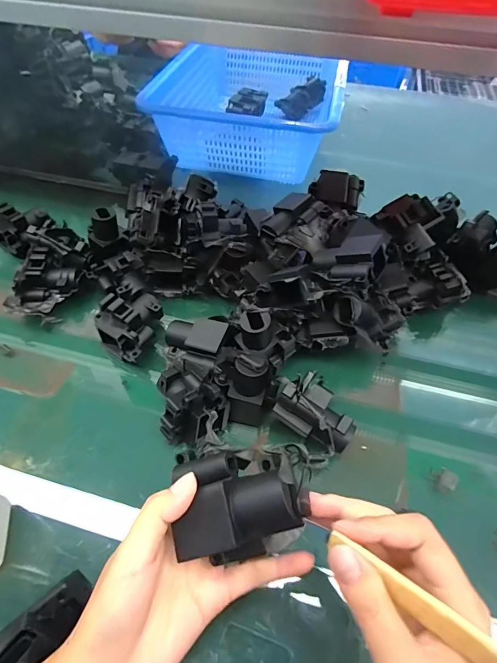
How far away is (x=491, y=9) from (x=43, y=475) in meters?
1.280

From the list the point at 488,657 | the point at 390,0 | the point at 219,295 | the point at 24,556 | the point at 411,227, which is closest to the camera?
the point at 488,657

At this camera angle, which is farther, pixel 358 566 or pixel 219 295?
pixel 219 295

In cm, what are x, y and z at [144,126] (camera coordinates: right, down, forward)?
(-18.1, -35.9, 65.7)

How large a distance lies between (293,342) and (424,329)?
206 millimetres

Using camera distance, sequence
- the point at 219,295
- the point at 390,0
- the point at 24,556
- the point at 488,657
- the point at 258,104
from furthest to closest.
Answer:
the point at 258,104
the point at 219,295
the point at 24,556
the point at 390,0
the point at 488,657

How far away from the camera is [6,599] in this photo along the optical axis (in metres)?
0.287

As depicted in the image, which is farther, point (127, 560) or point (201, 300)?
point (201, 300)

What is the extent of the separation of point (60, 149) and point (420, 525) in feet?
2.403

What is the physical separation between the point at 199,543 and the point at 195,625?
46mm

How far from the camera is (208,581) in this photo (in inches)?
9.13

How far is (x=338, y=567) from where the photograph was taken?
0.610 ft

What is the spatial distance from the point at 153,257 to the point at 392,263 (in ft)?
0.920

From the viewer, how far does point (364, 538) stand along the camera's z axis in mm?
195

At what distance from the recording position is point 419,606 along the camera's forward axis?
0.178 metres

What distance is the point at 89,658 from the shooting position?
19.6 centimetres

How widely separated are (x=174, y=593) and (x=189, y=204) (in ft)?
1.287

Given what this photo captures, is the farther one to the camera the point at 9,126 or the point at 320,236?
the point at 9,126

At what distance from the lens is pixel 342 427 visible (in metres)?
0.336

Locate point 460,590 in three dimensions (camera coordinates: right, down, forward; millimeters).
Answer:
(97, 117, 180)

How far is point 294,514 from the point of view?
0.216 metres

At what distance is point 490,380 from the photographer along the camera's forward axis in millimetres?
788

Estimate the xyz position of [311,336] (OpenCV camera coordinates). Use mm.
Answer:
(65, 5, 397)
